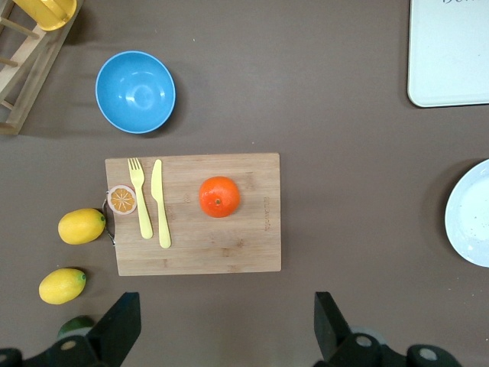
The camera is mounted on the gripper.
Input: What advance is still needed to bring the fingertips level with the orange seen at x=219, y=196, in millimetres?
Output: 351
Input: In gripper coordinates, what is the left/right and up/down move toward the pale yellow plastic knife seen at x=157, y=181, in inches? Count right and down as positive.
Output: (-6.3, -1.5)
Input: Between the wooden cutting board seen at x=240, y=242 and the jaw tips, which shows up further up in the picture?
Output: the wooden cutting board seen at x=240, y=242
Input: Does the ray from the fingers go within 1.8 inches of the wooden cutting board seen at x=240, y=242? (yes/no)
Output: no
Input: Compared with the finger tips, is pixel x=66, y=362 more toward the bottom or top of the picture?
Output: bottom
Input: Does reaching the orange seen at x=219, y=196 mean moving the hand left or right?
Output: left
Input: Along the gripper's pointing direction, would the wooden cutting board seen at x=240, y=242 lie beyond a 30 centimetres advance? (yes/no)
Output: yes
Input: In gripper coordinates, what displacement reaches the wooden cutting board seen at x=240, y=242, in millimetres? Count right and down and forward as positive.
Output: (-4, 85, 417)
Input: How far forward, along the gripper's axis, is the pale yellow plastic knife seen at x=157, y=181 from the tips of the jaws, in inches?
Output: 15.8
